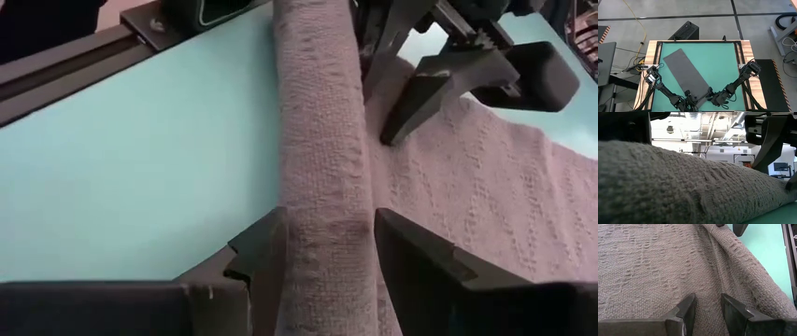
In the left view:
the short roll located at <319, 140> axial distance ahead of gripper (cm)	2.8
